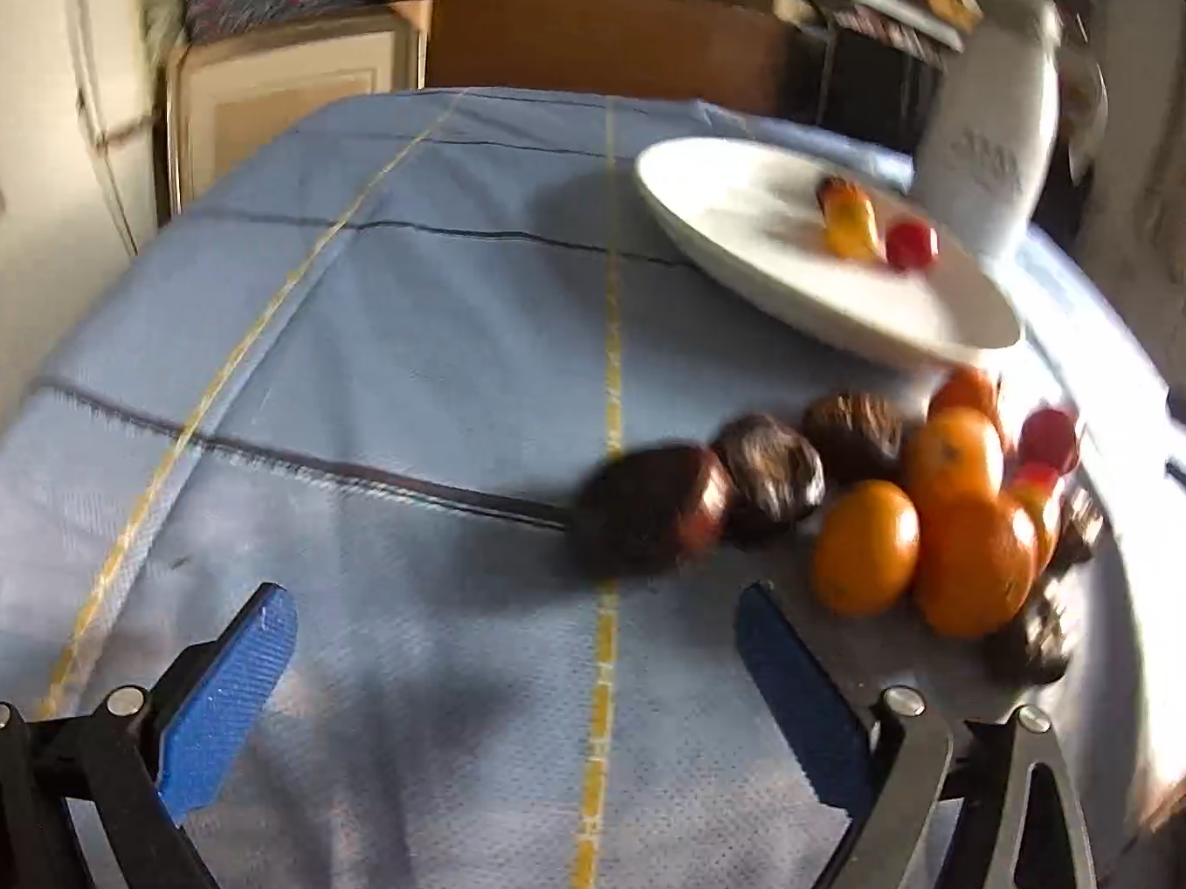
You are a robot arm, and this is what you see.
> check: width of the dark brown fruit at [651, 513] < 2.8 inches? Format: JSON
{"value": true}
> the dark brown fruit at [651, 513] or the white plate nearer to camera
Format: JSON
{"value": "dark brown fruit"}
